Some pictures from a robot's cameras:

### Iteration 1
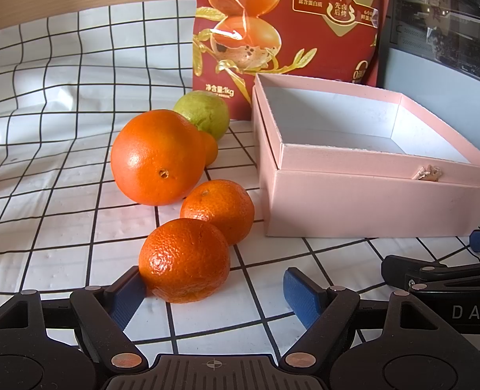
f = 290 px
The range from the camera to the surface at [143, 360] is 5.9 centimetres.

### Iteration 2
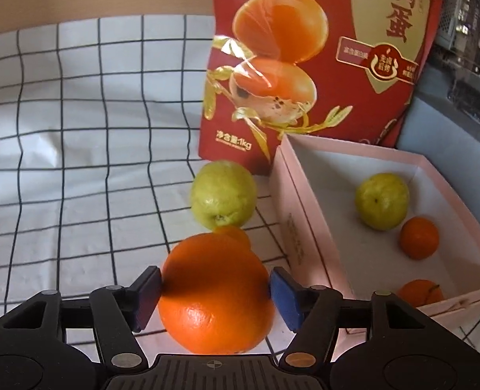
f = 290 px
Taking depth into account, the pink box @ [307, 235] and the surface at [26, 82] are 32.3 centimetres apart.
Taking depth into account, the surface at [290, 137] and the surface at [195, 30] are 16.0 centimetres apart.
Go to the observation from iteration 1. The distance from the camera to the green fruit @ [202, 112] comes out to 26.3 centimetres.
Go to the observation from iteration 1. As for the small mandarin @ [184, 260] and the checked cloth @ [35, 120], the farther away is the checked cloth.
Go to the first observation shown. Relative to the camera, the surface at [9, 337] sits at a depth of 5.2 centimetres.
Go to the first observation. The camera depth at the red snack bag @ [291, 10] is 28.6 centimetres.
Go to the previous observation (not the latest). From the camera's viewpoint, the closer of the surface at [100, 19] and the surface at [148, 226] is the surface at [148, 226].
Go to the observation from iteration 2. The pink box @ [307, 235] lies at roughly 21.0 centimetres from the camera.
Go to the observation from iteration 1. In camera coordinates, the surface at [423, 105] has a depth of 31.9 centimetres.
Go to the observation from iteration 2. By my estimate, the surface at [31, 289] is 17.6 centimetres from the camera.
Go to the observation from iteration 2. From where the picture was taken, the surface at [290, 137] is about 28.1 centimetres away.
